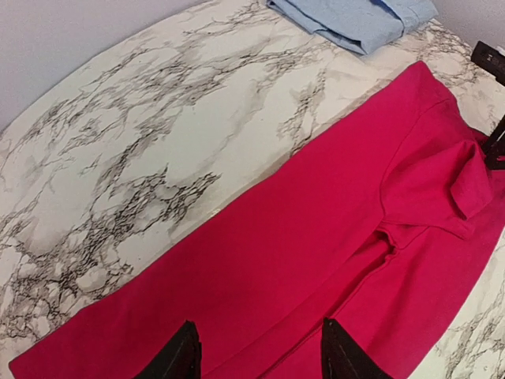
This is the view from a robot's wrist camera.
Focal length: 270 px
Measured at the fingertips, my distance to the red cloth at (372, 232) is 16.5cm.
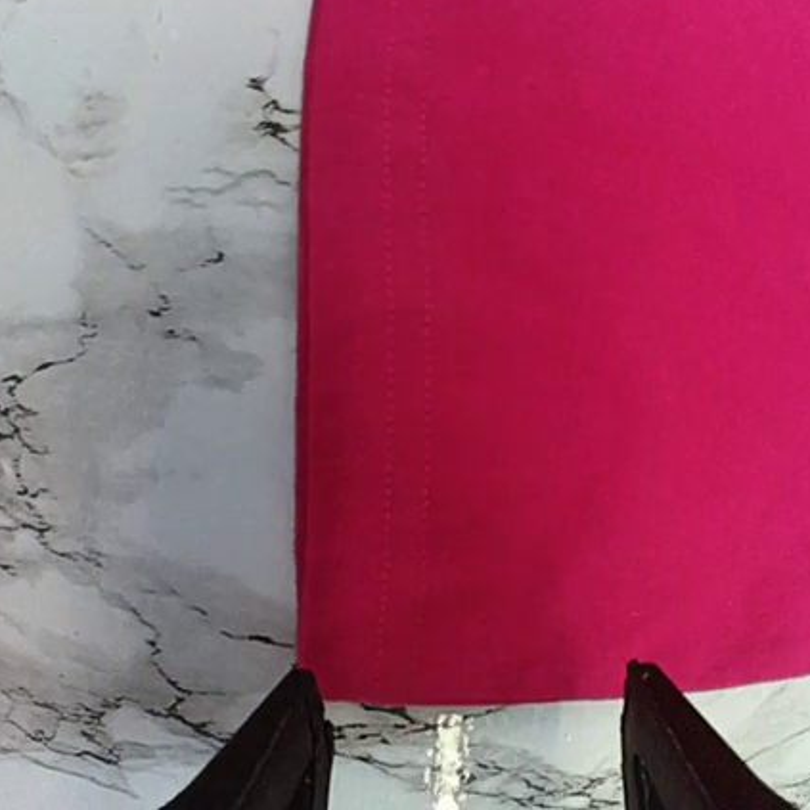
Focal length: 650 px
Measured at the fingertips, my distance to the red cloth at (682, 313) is 8.2cm.
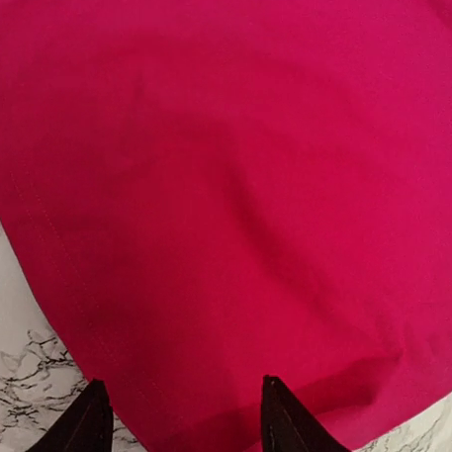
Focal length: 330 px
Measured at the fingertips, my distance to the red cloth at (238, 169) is 10.1cm.
